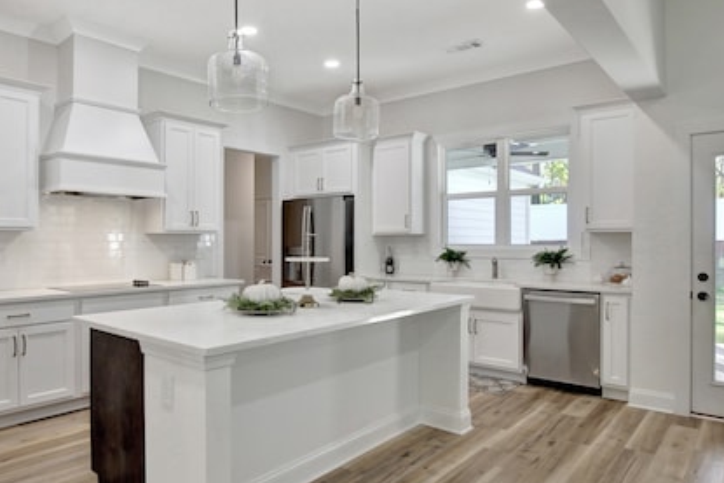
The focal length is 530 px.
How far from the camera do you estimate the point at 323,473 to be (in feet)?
9.62

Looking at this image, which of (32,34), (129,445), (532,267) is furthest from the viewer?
(532,267)

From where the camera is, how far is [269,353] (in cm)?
255

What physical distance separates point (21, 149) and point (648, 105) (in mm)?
4722

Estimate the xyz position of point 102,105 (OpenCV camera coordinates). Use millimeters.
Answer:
(-2126, -1111, 4122)

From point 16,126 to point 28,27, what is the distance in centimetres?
86

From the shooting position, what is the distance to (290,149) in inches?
252

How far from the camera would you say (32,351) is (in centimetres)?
346

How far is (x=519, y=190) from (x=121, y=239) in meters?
3.93

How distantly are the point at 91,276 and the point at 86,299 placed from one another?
751mm

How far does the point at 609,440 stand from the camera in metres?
3.70

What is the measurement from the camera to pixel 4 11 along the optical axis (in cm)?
364

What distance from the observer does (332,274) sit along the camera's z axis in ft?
20.0

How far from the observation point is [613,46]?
3247 millimetres

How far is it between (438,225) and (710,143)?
2563 millimetres

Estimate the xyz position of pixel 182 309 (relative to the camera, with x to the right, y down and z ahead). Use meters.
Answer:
(-1.00, 0.38, 2.84)

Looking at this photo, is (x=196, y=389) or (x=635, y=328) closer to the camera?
(x=196, y=389)

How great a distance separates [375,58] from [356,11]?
3.58 feet

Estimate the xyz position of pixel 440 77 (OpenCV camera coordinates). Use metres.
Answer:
(0.80, -1.73, 5.81)

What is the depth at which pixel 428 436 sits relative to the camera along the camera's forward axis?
360 centimetres

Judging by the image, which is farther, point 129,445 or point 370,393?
point 370,393

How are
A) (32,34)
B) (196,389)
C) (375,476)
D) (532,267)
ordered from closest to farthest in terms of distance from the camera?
(196,389)
(375,476)
(32,34)
(532,267)

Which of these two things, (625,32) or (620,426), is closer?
(625,32)
